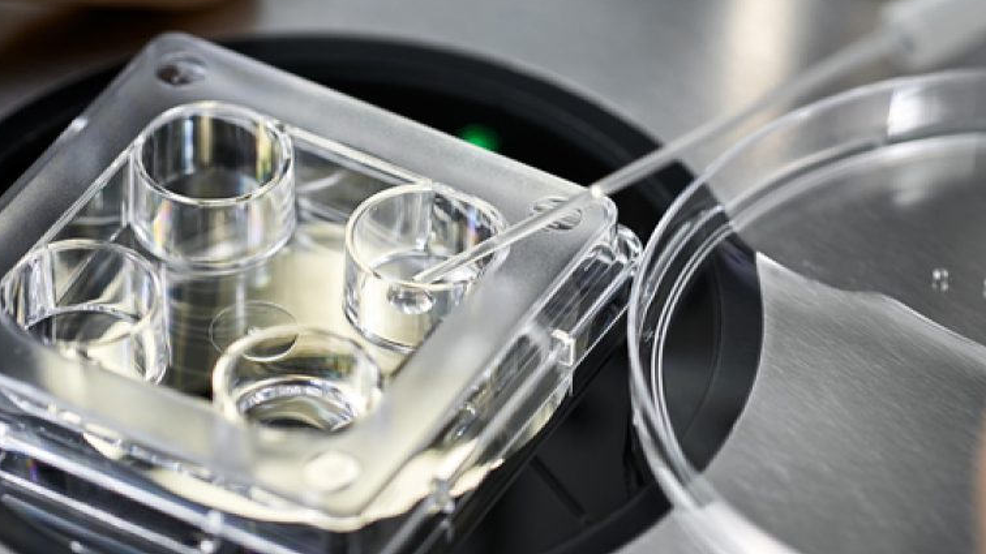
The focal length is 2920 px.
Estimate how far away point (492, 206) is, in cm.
31.5
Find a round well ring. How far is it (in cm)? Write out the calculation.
Location: (298, 379)
Opposite edges: (211, 377), (384, 381)
Apparent span = sqrt((384 - 211)^2 + (381 - 377)^2) = 173 px
Physical span: about 1.8 cm
Distance from the camera = focal length * physical span / apparent span = 2920 * 1.8 / 173 = 30.4 cm
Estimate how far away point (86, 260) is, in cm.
31.3
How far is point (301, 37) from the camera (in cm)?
35.9
